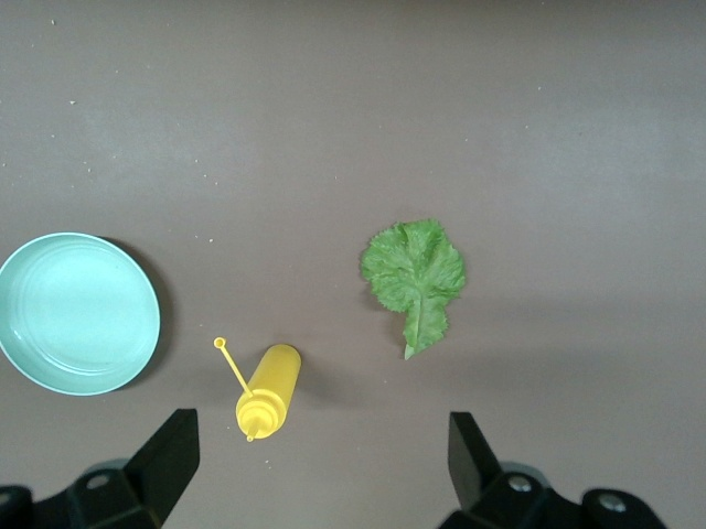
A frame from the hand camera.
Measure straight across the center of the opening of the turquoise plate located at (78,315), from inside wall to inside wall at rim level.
18.9 centimetres

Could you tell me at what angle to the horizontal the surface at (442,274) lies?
6 degrees

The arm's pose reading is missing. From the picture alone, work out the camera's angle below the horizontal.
83 degrees

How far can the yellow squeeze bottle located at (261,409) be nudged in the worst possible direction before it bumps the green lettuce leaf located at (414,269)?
11.1 centimetres

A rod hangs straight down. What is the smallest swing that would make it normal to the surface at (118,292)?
2 degrees

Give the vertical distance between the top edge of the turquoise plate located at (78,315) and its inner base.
1.8 centimetres

